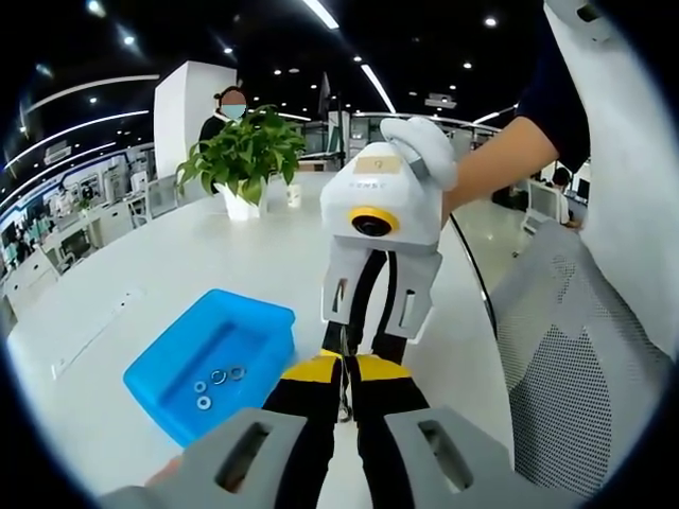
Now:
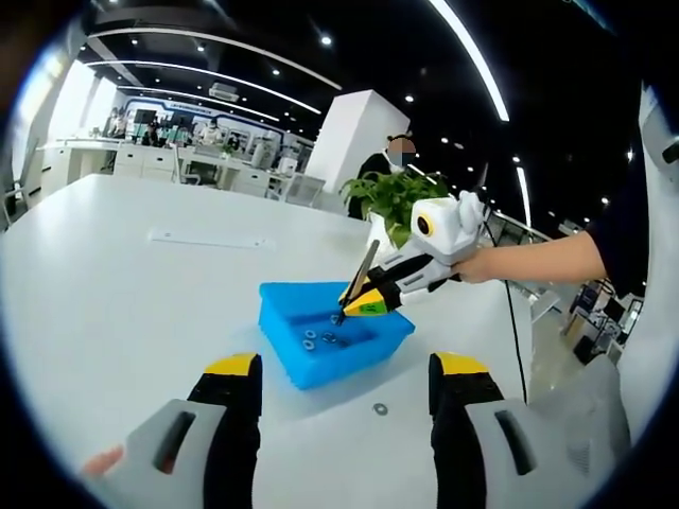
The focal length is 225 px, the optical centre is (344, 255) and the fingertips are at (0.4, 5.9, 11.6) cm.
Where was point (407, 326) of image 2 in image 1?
[286, 314]
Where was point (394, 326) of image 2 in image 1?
[275, 321]
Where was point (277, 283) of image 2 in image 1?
[144, 353]
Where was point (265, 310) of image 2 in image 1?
[143, 397]
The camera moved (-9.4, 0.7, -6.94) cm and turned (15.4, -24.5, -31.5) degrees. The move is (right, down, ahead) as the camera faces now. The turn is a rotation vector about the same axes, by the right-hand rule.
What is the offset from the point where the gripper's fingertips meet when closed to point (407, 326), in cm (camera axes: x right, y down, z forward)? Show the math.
Match in image 1: (286, 314)
Lens distortion: too large to triangulate
Depth ≈ 28.0 cm
Right of the camera ≈ 8.5 cm
Down from the camera ≈ 9.3 cm
Offset = (right, down, depth) - fingertips = (8.5, 9.3, 28.0) - (0.4, 5.9, 11.6) = (8.1, 3.4, 16.4) cm
Is that point where the fingertips would close? no
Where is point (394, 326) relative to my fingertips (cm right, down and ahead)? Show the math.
Match in image 1: (275, 321)
Lens distortion: too large to triangulate
Depth ≈ 29.5 cm
Right of the camera ≈ 6.9 cm
Down from the camera ≈ 9.7 cm
Offset = (right, down, depth) - fingertips = (6.9, 9.7, 29.5) - (0.4, 5.9, 11.6) = (6.5, 3.8, 17.9) cm
Is that point where the fingertips would close? no
